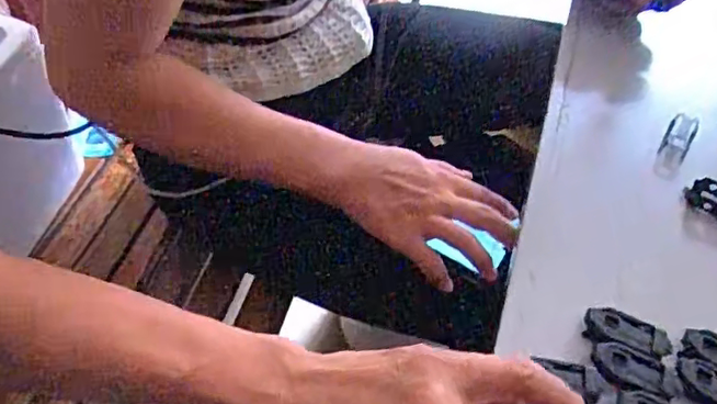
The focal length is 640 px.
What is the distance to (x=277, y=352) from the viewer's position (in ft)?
1.09

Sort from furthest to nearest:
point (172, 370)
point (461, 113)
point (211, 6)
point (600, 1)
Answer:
point (461, 113), point (600, 1), point (211, 6), point (172, 370)

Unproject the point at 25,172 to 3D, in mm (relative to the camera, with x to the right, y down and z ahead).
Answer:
(-302, -26, 581)

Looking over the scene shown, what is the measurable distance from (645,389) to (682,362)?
31mm

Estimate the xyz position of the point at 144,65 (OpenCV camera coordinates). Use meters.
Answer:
(-0.150, -0.095, 0.447)

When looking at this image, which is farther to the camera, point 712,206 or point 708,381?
point 712,206

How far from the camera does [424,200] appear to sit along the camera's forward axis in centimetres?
49.2

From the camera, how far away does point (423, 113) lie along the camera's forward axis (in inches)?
32.13

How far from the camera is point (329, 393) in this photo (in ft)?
1.04

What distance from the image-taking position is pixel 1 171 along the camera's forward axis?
57.3 cm

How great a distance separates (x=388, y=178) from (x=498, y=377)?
0.700 ft

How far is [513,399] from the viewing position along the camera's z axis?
0.32 meters

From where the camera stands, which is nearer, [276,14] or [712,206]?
[712,206]

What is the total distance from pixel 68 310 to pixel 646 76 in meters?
0.49

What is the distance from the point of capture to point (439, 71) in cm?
79.1

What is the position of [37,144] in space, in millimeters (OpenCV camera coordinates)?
(-282, -51, 562)

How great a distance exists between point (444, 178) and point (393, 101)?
12.51 inches

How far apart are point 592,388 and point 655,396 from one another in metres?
0.04

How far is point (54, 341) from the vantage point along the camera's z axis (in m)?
0.33

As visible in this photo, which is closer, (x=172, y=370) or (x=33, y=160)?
(x=172, y=370)

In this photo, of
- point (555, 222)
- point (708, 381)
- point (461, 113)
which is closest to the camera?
point (708, 381)

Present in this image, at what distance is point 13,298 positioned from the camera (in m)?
0.33

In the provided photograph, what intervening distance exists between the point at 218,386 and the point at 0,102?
1.368 feet
